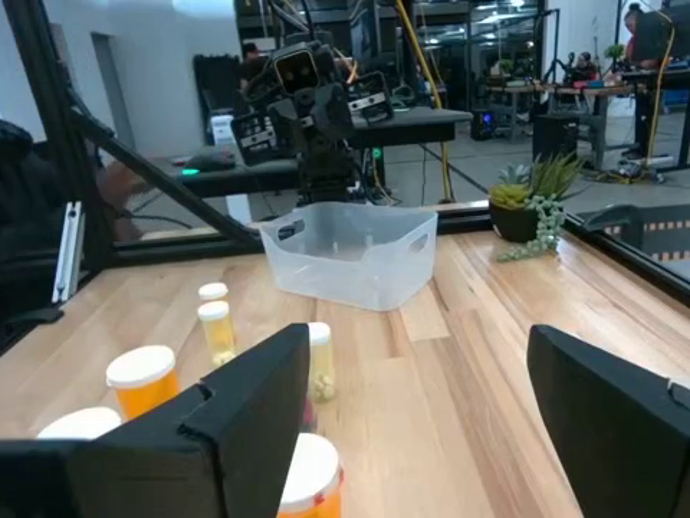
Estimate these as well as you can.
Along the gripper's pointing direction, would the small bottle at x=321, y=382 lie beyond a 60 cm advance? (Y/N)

N

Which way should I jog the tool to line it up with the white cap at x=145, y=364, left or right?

Looks like left.

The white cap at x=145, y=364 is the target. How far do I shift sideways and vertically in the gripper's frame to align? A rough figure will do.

The gripper should go 0.18 m left and 0.13 m down.

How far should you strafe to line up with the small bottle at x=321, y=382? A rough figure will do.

0.06 m left.

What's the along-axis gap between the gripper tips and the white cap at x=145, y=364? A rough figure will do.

Roughly 0.20 m.

